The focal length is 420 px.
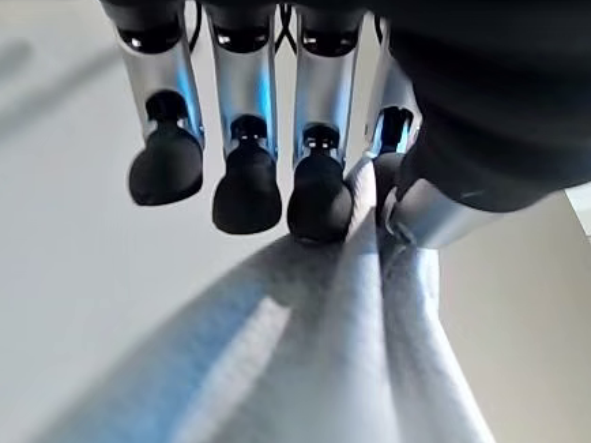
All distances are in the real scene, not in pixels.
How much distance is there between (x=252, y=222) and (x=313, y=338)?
4.2 cm

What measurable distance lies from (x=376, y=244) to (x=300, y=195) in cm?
2.7

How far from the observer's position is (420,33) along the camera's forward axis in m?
0.061

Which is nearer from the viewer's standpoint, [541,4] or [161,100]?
[541,4]

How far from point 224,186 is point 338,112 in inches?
1.74

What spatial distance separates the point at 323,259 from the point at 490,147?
2.32 inches

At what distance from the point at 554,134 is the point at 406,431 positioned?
61 mm

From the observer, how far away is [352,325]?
10.0 centimetres

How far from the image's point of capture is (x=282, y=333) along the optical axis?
115 millimetres

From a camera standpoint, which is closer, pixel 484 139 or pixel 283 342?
pixel 484 139

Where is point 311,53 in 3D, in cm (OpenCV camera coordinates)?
(0.5, -5.0, 12.5)

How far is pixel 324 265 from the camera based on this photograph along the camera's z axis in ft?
0.384

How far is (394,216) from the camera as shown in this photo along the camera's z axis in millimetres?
112

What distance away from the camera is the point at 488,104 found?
6.3cm

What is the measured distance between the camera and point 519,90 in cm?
5.9

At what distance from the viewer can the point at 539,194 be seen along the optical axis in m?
0.075

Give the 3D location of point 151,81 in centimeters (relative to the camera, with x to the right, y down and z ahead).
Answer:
(-4.1, -4.0, 11.9)

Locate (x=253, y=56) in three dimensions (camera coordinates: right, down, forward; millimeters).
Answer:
(-13, -50, 127)

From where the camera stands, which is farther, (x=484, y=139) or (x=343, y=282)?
(x=343, y=282)

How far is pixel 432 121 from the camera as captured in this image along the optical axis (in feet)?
0.244
